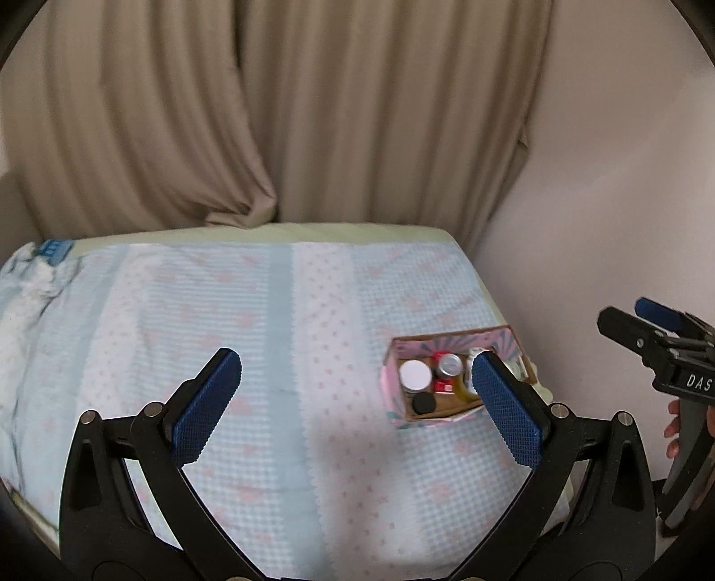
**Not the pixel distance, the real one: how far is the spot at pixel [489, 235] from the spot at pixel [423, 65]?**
68.9 cm

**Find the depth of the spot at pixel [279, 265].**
75.9 cm

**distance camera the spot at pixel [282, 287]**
70.8 cm

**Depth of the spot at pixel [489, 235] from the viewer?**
101.1 cm

